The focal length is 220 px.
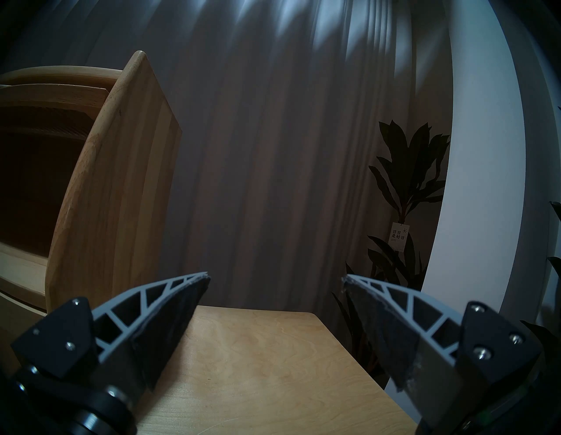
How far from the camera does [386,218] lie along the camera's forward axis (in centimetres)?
138.4

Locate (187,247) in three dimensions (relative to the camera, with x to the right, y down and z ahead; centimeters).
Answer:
(-45.4, 16.0, 105.7)

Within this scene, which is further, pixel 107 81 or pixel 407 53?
pixel 407 53

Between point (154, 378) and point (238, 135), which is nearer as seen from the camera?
point (154, 378)

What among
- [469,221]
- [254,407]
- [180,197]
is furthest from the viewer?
[180,197]

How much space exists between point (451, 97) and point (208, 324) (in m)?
1.85

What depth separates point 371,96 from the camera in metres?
1.31

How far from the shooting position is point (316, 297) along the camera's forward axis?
127.5 cm

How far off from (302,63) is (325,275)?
125.8 cm

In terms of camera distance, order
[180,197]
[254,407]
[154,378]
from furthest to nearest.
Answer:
1. [180,197]
2. [254,407]
3. [154,378]

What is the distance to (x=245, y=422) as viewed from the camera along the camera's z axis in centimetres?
23.7

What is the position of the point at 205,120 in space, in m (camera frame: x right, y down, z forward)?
(-0.362, -0.484, 1.042)

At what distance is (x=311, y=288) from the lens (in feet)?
4.11

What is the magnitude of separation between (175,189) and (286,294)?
82.2 centimetres

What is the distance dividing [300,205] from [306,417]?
3.257 ft

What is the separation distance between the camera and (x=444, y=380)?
4.5 centimetres

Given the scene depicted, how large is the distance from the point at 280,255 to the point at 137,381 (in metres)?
1.14

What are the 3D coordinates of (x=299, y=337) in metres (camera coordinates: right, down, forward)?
(0.051, 0.280, 0.472)

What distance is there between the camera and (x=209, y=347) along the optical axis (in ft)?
1.24

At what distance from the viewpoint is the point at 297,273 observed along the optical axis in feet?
4.02

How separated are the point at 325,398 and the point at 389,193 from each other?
107.3 cm

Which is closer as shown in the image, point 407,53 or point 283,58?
point 283,58

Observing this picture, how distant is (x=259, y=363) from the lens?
0.36 meters
